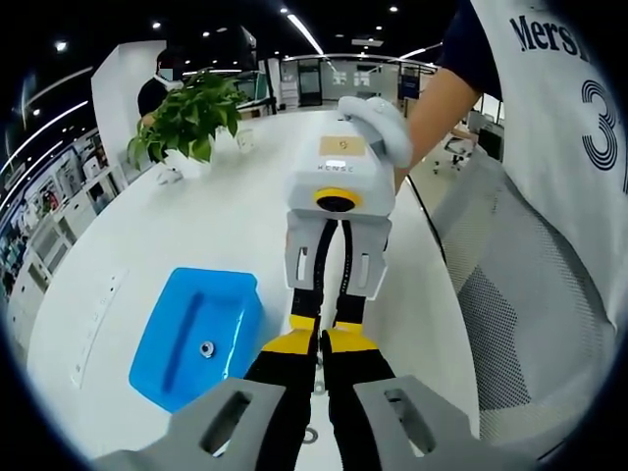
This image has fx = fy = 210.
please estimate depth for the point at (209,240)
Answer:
about 338 millimeters
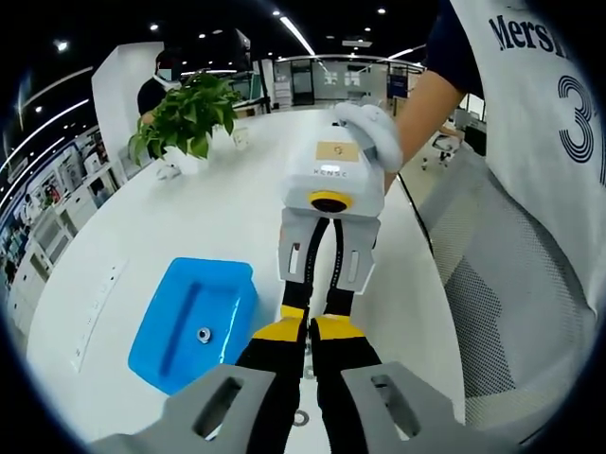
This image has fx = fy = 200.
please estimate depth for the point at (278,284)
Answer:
about 256 millimeters
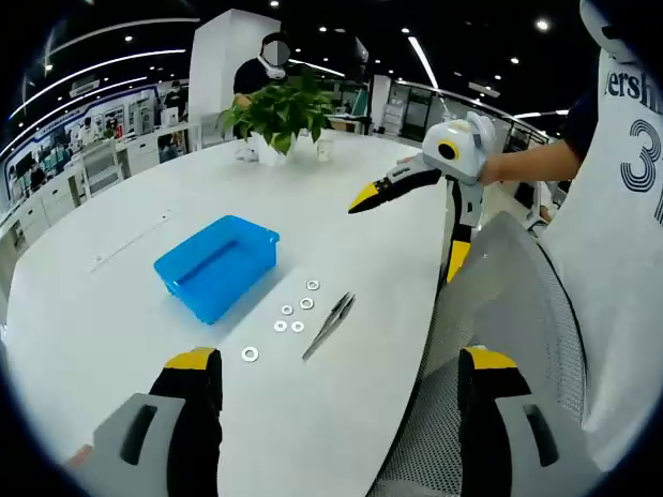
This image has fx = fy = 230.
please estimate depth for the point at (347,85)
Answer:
about 5007 millimeters
